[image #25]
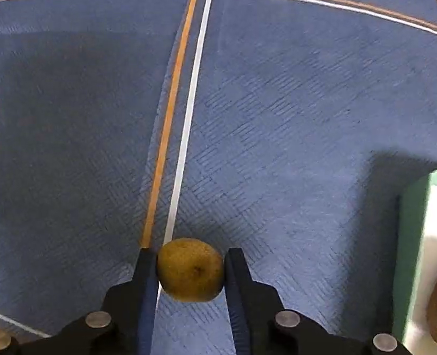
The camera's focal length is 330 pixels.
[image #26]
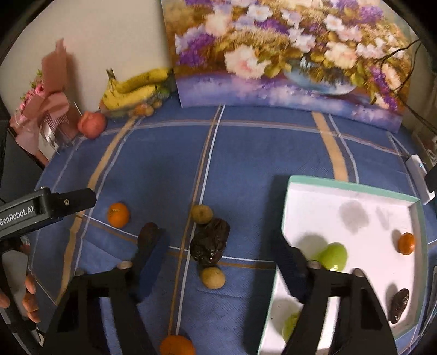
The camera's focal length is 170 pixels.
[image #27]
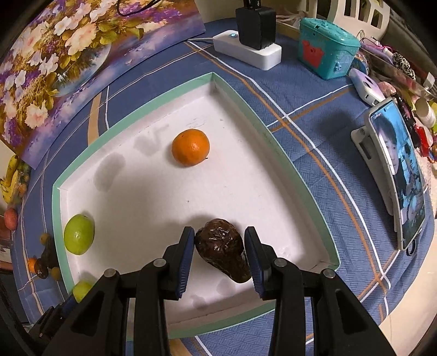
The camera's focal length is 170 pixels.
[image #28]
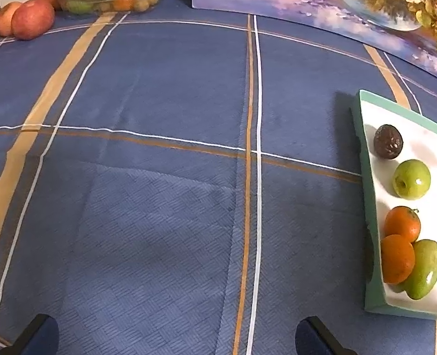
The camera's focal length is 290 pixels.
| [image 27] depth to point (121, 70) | 246 mm |
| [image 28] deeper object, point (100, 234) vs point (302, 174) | point (302, 174) |
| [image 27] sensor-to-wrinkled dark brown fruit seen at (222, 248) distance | 108 mm |
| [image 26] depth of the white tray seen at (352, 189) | 172 mm |
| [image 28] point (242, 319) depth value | 178 mm |
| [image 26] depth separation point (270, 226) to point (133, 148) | 105 mm |
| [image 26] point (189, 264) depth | 179 mm |
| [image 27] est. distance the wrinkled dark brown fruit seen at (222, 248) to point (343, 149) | 162 mm |
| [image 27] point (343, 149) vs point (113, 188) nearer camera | point (343, 149) |
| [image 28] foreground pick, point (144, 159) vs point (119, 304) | point (119, 304) |
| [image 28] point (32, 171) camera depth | 224 mm |
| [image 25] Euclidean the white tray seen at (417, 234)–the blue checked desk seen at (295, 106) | 85 mm |
